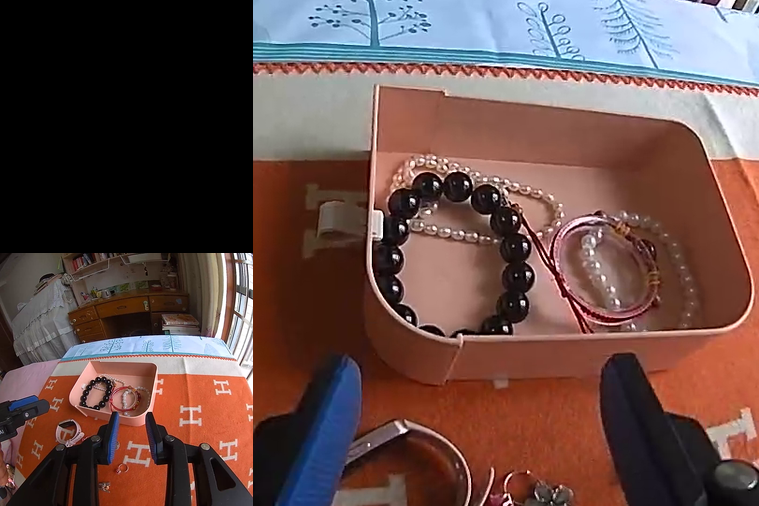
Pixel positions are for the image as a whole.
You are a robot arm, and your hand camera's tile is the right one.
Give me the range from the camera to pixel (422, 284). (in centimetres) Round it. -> 27 cm.
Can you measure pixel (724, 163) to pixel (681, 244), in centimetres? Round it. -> Roughly 10 cm in a straight line.
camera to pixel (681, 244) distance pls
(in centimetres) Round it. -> Pixel (681, 244) sits about 31 cm away.
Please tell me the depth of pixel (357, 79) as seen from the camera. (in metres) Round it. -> It's roughly 0.33 m from the lens.
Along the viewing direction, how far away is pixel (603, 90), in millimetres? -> It's 378 mm away.
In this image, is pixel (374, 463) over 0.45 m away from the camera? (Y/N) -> N
